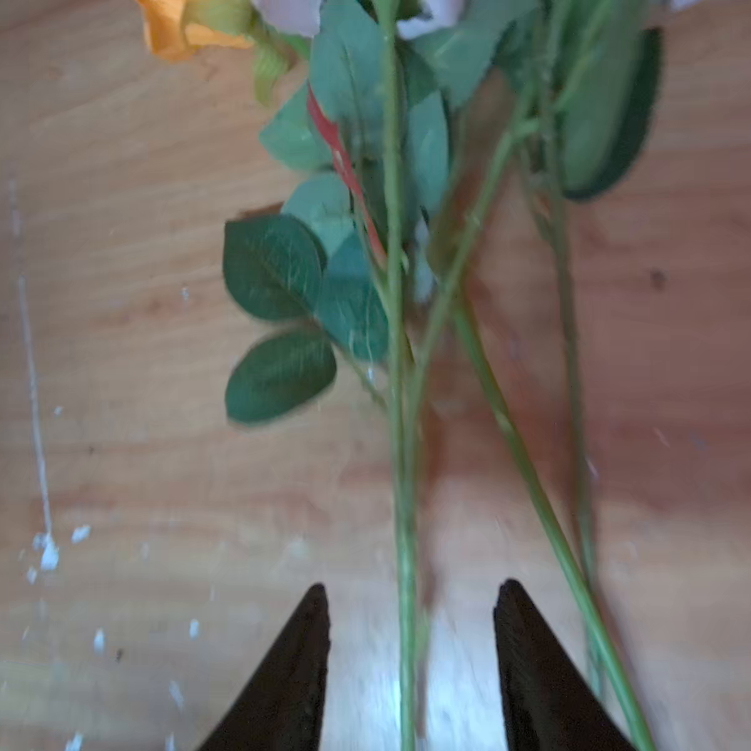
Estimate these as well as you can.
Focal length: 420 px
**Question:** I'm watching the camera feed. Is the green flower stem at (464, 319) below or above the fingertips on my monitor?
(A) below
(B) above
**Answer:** B

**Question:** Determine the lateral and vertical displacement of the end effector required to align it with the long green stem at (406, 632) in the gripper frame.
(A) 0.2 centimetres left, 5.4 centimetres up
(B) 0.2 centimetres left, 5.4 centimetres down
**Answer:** B

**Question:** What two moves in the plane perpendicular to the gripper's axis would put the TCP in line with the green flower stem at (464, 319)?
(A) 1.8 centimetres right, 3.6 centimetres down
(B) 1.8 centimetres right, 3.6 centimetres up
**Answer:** B

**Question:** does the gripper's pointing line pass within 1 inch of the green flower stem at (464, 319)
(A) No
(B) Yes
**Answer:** A

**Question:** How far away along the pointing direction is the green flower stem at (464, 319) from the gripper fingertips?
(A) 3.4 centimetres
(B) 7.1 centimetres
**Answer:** B

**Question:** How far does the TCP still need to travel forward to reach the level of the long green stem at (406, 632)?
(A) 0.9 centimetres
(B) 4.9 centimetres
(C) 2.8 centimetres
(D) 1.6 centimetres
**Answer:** C

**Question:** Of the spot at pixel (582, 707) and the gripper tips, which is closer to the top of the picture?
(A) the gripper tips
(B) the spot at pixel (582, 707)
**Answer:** A

